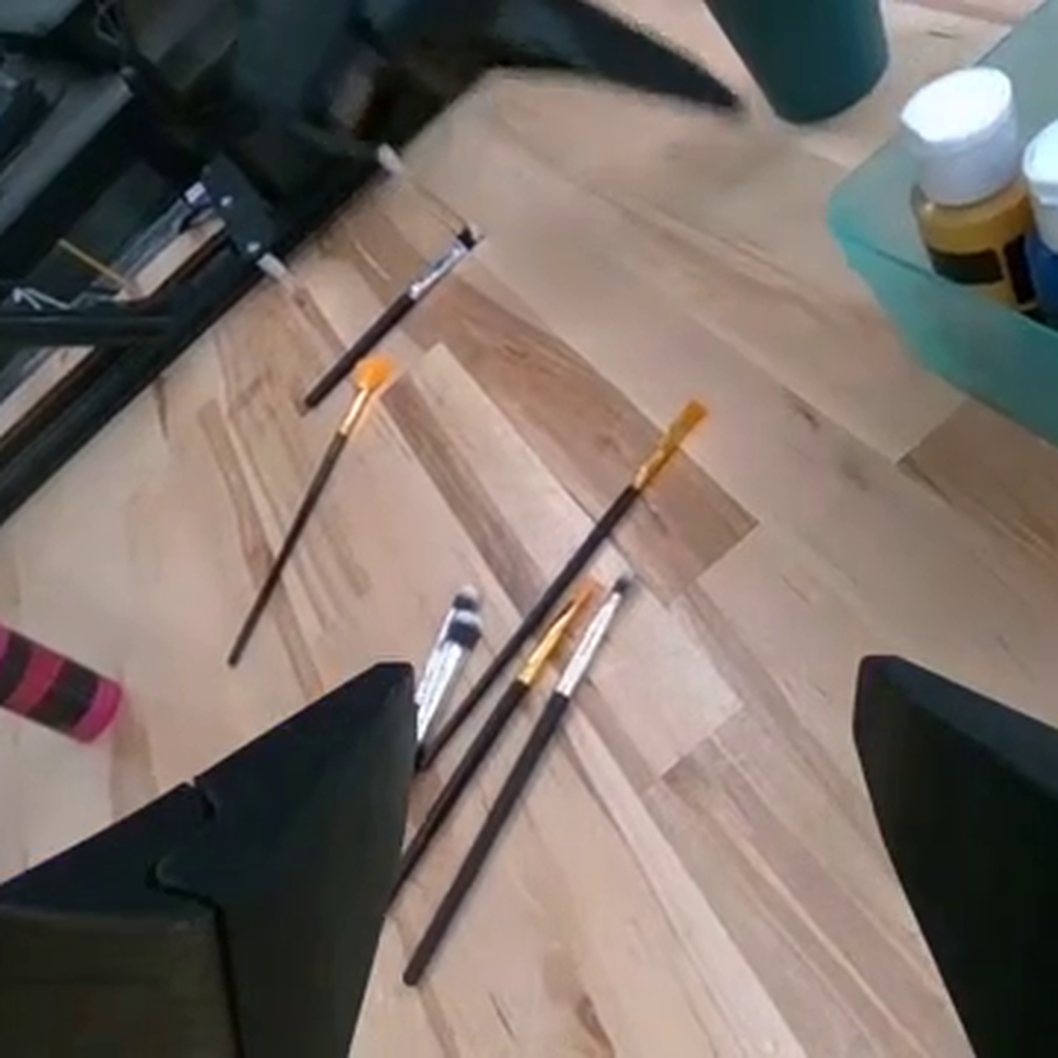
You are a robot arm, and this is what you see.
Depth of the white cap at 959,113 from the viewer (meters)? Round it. Approximately 0.24 m.
